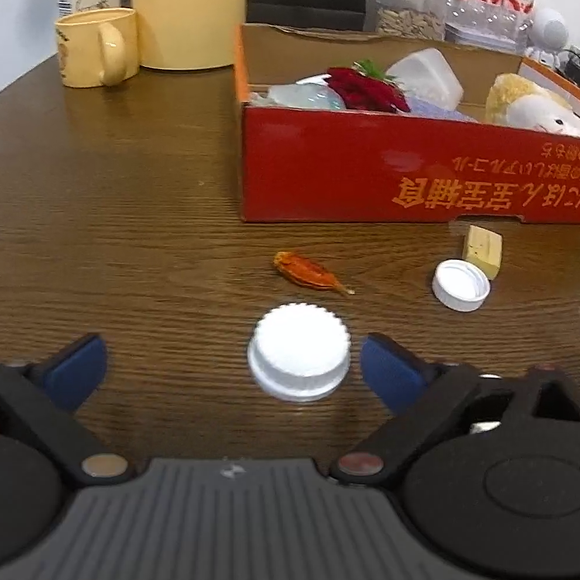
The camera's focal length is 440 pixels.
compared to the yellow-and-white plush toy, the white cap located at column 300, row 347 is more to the left in this shot.
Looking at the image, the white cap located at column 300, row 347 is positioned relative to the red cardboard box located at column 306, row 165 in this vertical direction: down.
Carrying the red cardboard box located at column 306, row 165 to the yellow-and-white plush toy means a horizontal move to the right in the frame.
